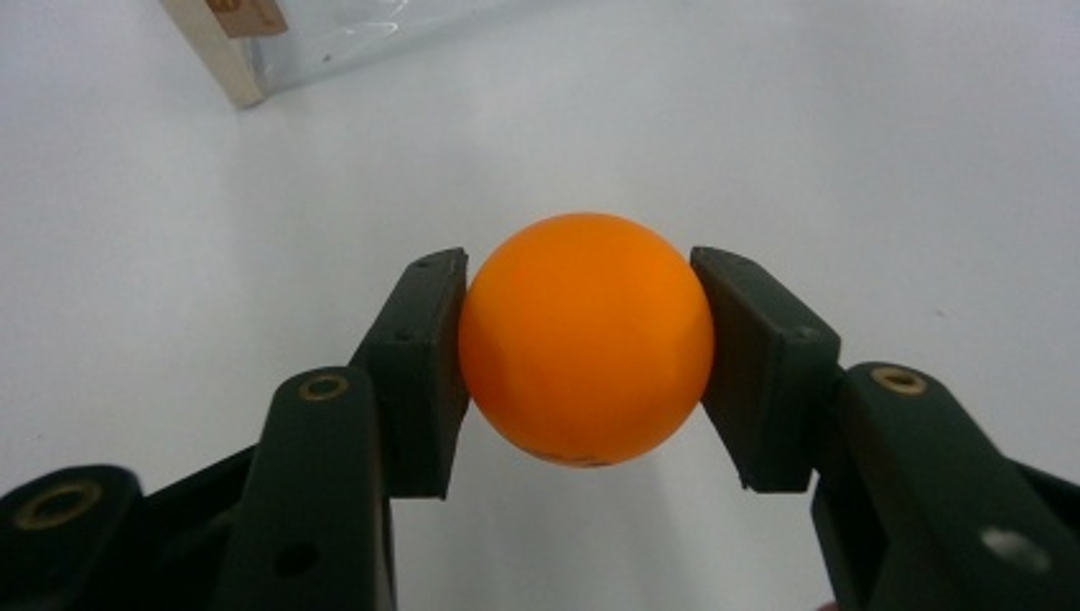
Query: Depth estimate for the orange ball, please. Report lengths in inches. Roughly is fine.
Result: roughly 3 inches
Query: Does the orange ball have a width larger than 4 inches? (yes/no)
Result: no
